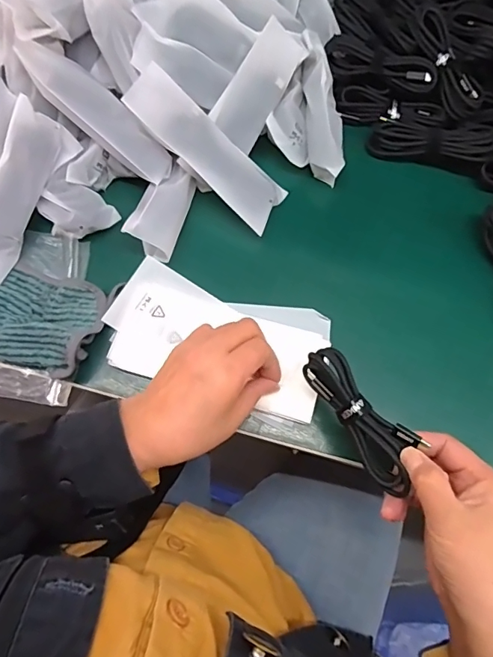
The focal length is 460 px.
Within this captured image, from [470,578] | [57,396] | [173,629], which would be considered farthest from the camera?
[57,396]

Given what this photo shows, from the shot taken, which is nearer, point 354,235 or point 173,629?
point 173,629

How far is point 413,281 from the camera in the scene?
427mm

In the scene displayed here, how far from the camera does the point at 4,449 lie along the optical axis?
0.30 metres

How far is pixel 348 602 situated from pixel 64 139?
0.49 metres

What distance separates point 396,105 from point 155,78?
0.24 meters

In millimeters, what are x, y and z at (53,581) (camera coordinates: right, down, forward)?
(-89, 117, 214)

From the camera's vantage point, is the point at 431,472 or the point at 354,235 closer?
the point at 431,472

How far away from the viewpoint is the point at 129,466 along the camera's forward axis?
0.30 meters

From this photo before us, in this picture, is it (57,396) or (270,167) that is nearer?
(57,396)

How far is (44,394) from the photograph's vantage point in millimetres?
378

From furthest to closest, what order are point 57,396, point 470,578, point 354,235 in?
point 354,235
point 57,396
point 470,578

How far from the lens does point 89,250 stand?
0.42 meters

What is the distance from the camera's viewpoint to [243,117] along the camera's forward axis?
16.49 inches

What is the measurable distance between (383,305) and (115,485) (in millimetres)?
275

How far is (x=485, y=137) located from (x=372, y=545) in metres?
0.42

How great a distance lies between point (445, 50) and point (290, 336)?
0.31 m

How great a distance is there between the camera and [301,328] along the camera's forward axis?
1.307ft

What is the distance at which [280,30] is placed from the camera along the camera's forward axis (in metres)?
0.39

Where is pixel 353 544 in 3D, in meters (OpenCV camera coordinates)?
(0.109, 0.219, 0.470)

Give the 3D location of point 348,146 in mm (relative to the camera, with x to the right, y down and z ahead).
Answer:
(102, -182, 457)

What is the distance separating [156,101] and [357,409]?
11.59 inches

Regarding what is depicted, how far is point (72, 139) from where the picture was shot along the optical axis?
40.6cm
